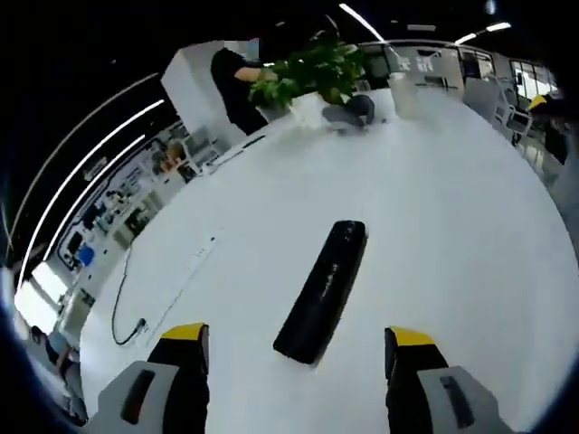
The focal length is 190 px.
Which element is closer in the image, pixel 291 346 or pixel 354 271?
pixel 291 346

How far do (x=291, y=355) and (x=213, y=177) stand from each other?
63.5 centimetres

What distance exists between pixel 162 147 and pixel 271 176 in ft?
9.62

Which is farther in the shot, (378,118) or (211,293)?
(378,118)

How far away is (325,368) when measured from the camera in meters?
0.12

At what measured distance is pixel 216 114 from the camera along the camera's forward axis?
85.52 inches

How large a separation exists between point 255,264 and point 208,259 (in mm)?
98

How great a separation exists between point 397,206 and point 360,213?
4.8 cm

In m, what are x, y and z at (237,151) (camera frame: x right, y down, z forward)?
(-0.271, -0.358, 0.746)

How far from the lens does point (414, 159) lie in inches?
10.37

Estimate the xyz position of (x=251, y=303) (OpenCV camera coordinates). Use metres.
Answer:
(-0.052, 0.075, 0.191)

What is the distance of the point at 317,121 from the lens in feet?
1.84

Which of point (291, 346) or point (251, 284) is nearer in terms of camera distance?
point (291, 346)

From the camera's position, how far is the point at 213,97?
2041 mm

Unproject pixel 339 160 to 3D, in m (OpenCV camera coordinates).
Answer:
(0.076, -0.140, 0.342)

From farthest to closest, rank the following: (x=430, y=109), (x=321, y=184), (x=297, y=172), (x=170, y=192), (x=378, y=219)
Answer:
1. (x=170, y=192)
2. (x=430, y=109)
3. (x=297, y=172)
4. (x=321, y=184)
5. (x=378, y=219)

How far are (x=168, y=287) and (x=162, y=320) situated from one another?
6.7 cm

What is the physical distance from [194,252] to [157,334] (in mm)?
160

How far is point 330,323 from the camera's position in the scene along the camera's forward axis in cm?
14.3

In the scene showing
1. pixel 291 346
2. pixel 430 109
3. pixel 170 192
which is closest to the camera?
pixel 291 346

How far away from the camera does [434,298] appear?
0.409 feet

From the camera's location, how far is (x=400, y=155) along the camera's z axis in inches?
11.23

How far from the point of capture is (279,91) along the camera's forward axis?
0.43 m
